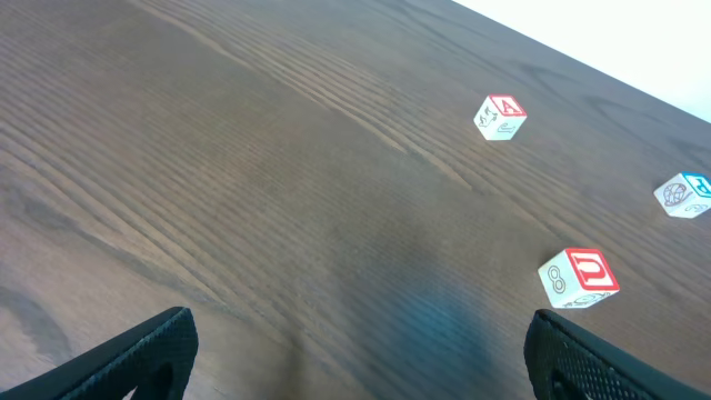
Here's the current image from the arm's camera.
### Width across the block at (579, 279), please. Roughly is fine.
4 centimeters

### How far apart, point to point, are the block at (579, 279) and the blue-faced cube at (682, 195)? Roughly is fine.
19 centimeters

